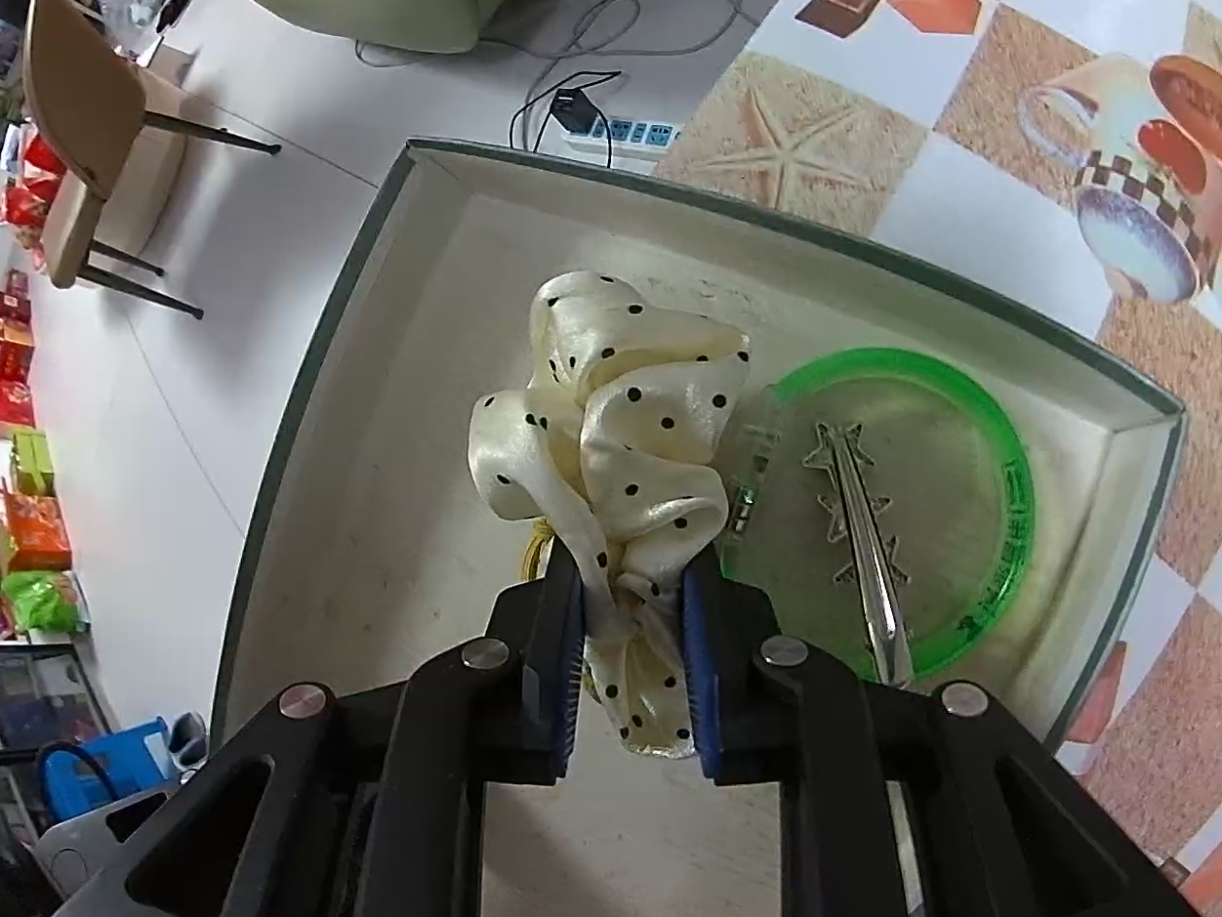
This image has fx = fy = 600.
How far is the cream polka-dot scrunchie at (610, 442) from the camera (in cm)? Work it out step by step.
Actual size: about 4.8 cm
Opposite edges: (479, 491), (722, 528)
Apparent size = sqrt((722 - 479)^2 + (528 - 491)^2) = 246 px
Distance from the camera = focal length * actual size / apparent size = 600 * 4.8 / 246 = 11.7 cm
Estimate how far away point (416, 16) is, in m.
0.711
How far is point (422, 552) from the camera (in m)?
0.171
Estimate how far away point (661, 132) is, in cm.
78.9
